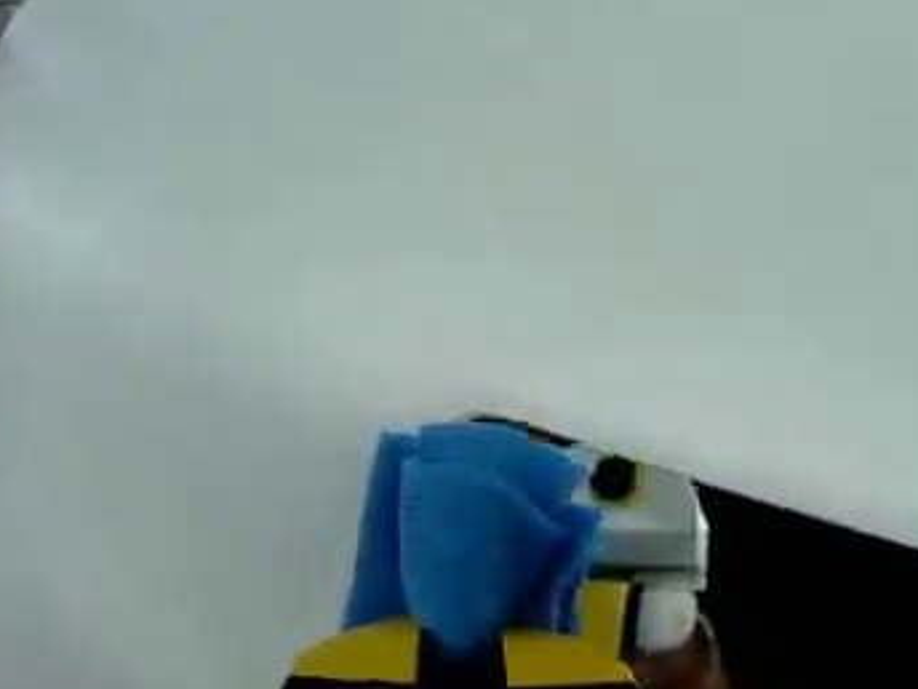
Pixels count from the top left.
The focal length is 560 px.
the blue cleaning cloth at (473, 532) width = 4.8 cm
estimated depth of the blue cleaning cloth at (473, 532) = 10.2 cm
